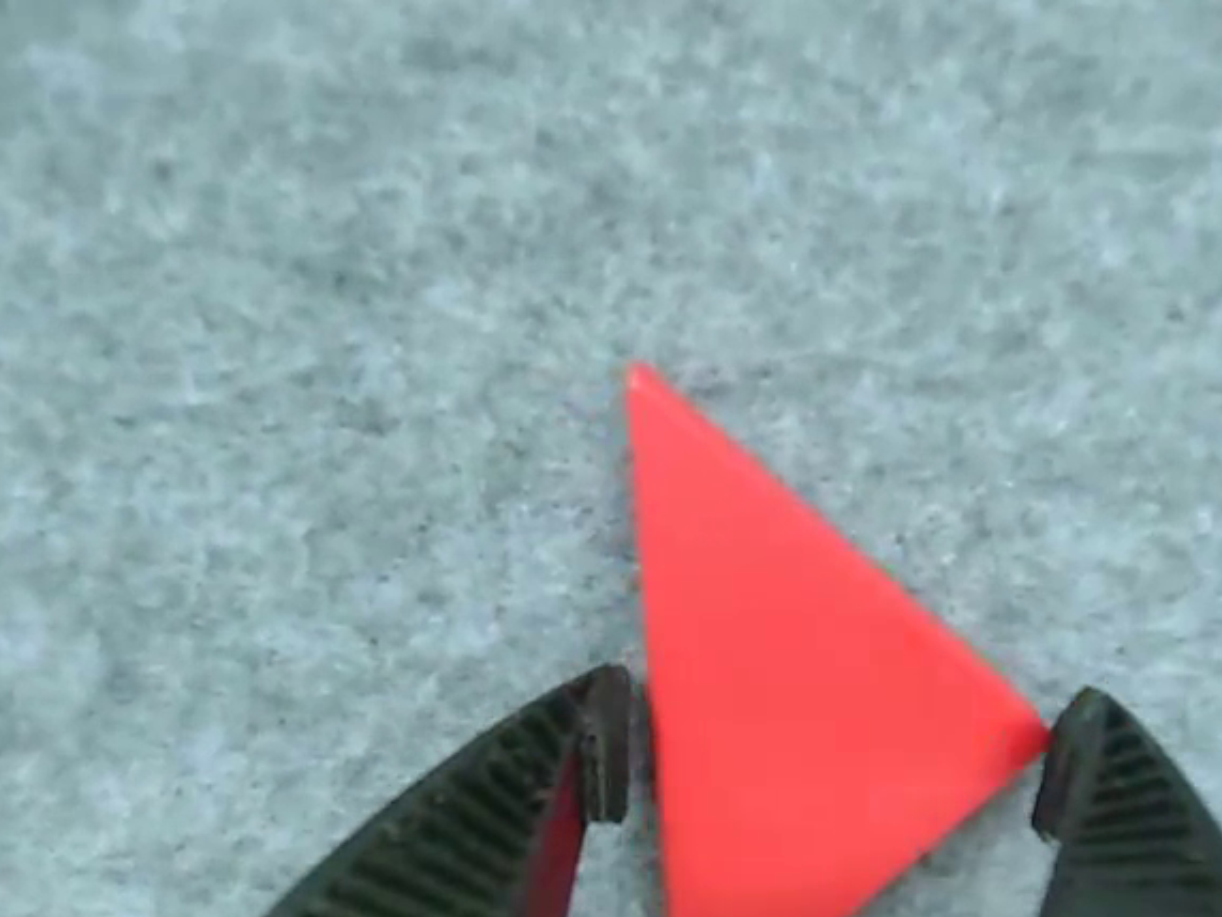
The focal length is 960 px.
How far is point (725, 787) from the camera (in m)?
0.114
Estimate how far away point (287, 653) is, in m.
0.120
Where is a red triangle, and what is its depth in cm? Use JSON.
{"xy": [832, 732], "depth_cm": 11.2}
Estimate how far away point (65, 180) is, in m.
0.103
